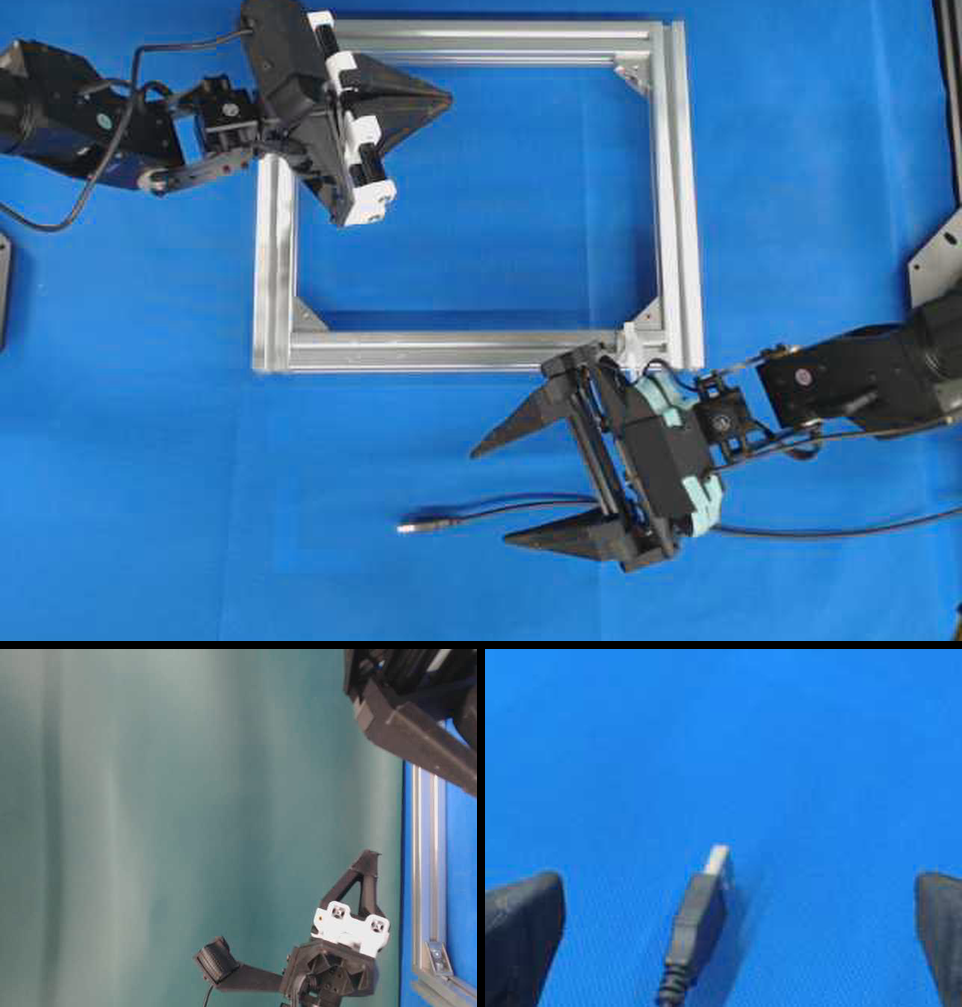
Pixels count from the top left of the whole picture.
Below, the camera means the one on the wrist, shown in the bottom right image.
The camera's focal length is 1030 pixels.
Measured from the camera, pixel (x=494, y=952) is 12.0 cm away.
From the lens, pixel (x=557, y=679) is about 31.8 cm away.
In this photo, of pixel (x=708, y=984) and pixel (x=657, y=667), the more distant one is pixel (x=657, y=667).
Seen from the camera, pixel (x=837, y=735) lies at a depth of 31.4 cm.
The depth of pixel (x=585, y=771) is 29.6 cm.
From pixel (x=657, y=667) to pixel (x=585, y=771) it is 4.9 cm.
